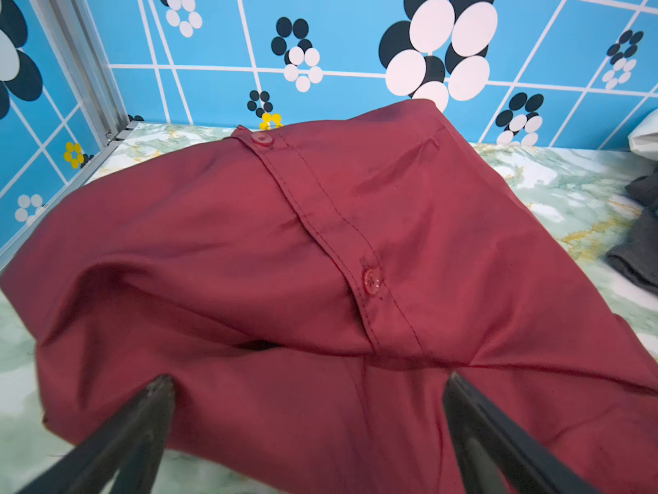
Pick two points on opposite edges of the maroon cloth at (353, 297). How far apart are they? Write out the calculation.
Actual size ≈ 31.4 cm
Edges: (10, 299), (600, 296)
Size in the image = √((600 - 10)² + (299 - 296)²) = 590 px
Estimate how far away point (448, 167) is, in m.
0.189
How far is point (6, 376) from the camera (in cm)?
16.7
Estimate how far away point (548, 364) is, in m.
0.151
